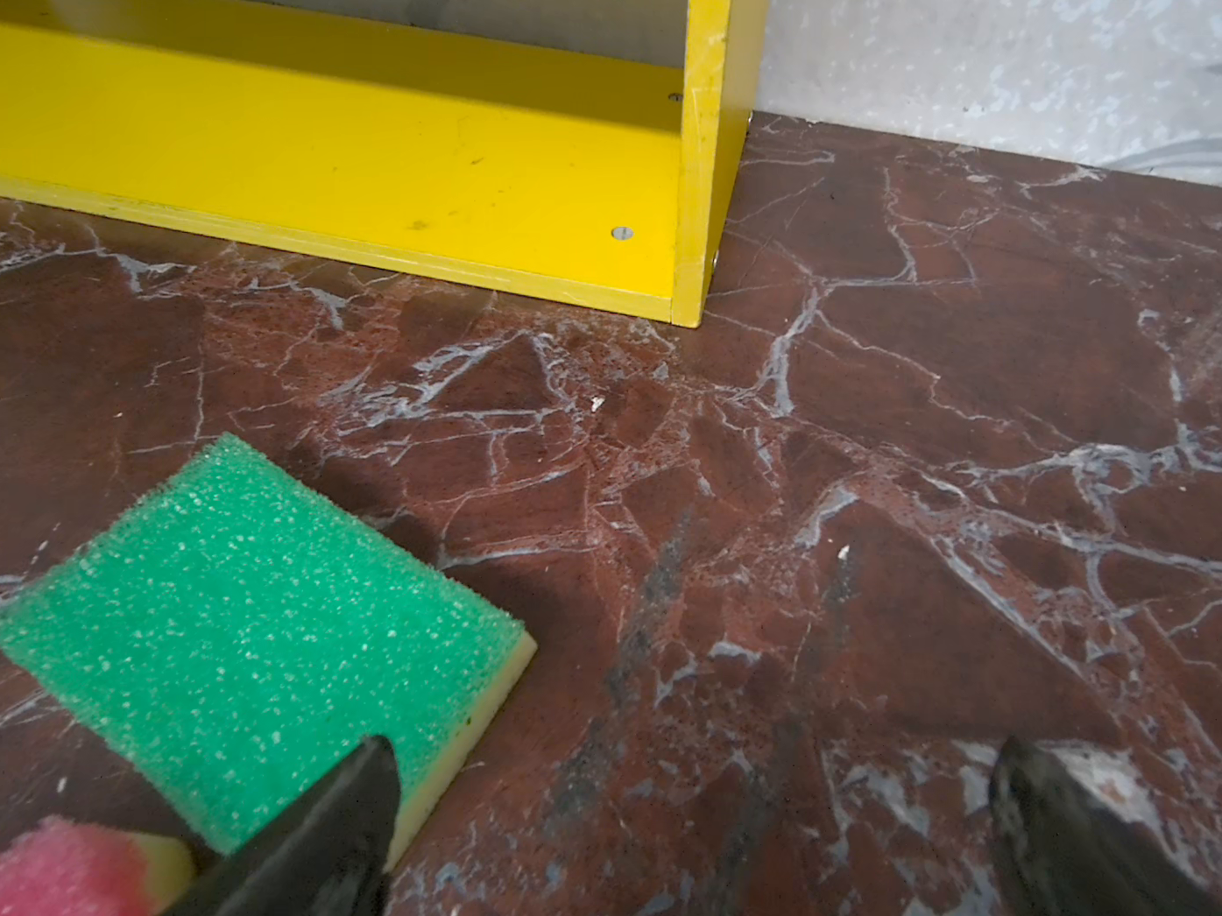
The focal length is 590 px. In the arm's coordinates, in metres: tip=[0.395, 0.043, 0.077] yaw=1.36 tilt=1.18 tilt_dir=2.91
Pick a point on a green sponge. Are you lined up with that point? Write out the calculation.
Green sponge: pixel (250, 624)
Going straight down, the gripper lands at: (677, 837)
Error right in the picture ~ -0.110 m
Error up in the picture ~ 0.038 m
Picture right, in the arm's axes = (cos(yaw), sin(yaw)) = (cos(1.36), sin(1.36)) = (0.209, 0.978)
Picture up, in the arm's axes = (-sin(yaw), cos(yaw)) = (-0.978, 0.209)
Move = error right * picture right + error up * picture up = -0.110 * (0.209, 0.978) + 0.038 * (-0.978, 0.209) = (-0.060, -0.100) m
Target = tip + move = (0.395, 0.043) + (-0.060, -0.100) = (0.335, -0.057) m
Distance to move = sqrt((-0.060)**2 + (-0.100)**2) = 0.117 m
Lined up (within 0.02 m)? 0.117 >= 0.02, so no
